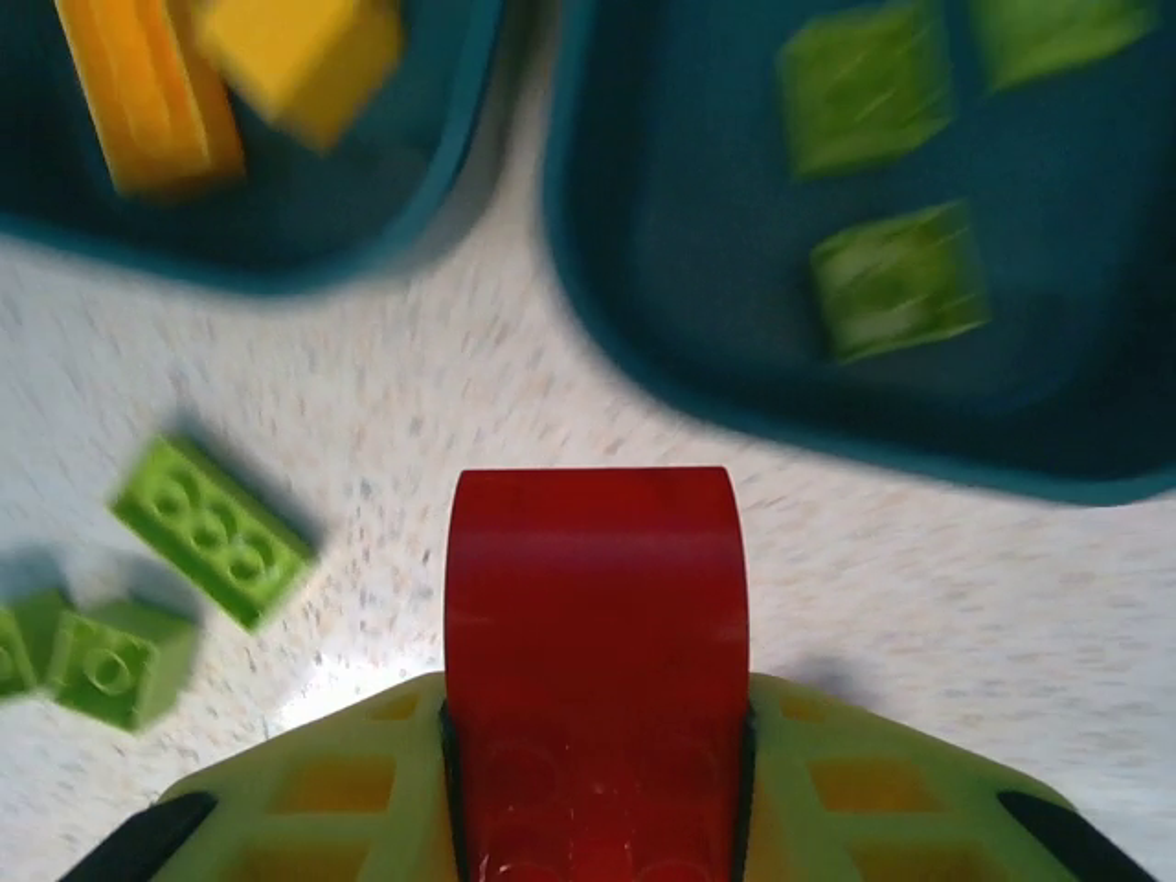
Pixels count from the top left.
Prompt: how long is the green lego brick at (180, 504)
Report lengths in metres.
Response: Approx. 0.062 metres

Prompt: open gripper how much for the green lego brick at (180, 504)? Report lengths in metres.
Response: Approx. 0.034 metres

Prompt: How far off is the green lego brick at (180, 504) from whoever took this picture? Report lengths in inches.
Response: Approx. 9.1 inches

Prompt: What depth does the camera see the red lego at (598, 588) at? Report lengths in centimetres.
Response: Approx. 7.3 centimetres

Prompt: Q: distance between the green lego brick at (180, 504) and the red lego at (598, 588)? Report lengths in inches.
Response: Approx. 8.1 inches

